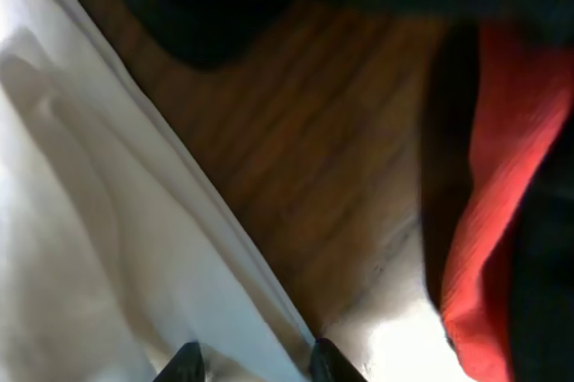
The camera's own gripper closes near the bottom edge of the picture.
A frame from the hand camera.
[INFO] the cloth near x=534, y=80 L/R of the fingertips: right
